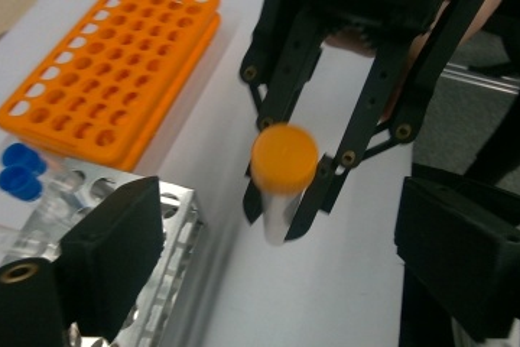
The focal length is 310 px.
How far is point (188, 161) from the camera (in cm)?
31.3
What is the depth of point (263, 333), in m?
0.25
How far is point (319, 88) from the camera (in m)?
0.36
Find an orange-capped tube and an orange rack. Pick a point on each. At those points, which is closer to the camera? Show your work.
Orange-capped tube: pixel (283, 149), depth ≈ 9.9 cm
Orange rack: pixel (85, 109), depth ≈ 27.9 cm
Depths: 9.9 < 27.9
Closer: orange-capped tube
